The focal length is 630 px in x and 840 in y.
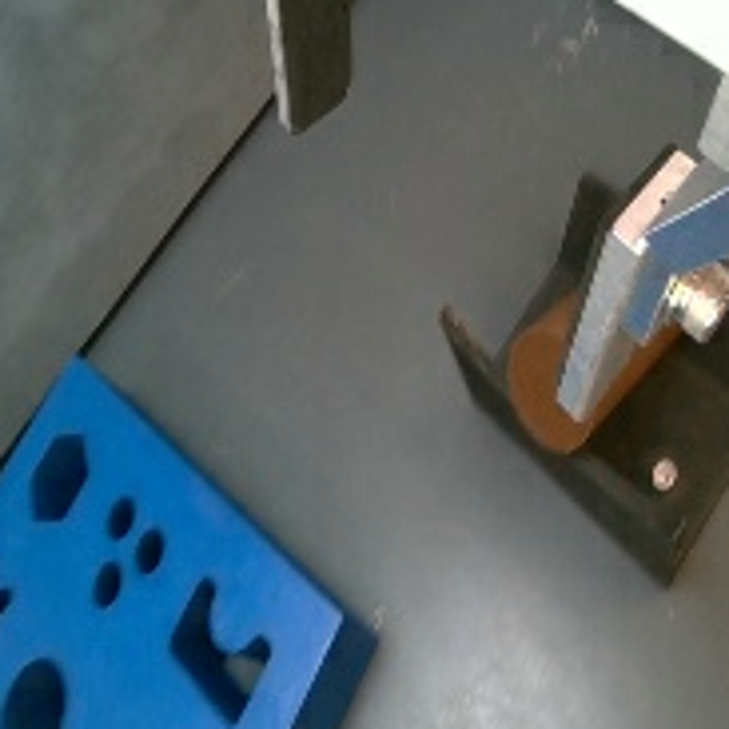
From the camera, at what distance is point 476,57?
0.429m

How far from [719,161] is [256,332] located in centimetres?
34.9

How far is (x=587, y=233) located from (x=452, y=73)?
155mm

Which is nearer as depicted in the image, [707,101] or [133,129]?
[707,101]

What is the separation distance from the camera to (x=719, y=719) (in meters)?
0.258

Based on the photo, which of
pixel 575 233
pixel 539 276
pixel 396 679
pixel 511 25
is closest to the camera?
pixel 396 679

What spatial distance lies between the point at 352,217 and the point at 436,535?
0.176 metres

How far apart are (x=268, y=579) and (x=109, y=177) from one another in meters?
0.276

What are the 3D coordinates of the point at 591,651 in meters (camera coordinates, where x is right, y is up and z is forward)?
(0.105, -0.100, 0.285)

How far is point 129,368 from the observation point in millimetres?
451

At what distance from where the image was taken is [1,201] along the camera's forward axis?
17.37 inches

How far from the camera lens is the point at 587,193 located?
324mm

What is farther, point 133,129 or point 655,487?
point 133,129

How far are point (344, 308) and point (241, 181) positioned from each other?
0.435 feet

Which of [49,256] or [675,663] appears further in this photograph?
[49,256]

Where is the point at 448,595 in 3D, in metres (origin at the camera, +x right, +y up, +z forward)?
(0.043, -0.088, 0.318)

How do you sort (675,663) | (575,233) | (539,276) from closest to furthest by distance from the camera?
(675,663) < (575,233) < (539,276)

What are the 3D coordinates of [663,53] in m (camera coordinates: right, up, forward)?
(0.186, 0.145, 0.375)

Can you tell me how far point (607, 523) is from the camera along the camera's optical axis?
283mm

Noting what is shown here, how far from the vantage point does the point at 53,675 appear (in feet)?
1.143

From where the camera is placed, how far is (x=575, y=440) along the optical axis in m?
0.244

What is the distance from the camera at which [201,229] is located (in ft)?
1.547

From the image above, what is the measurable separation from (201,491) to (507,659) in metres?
0.167
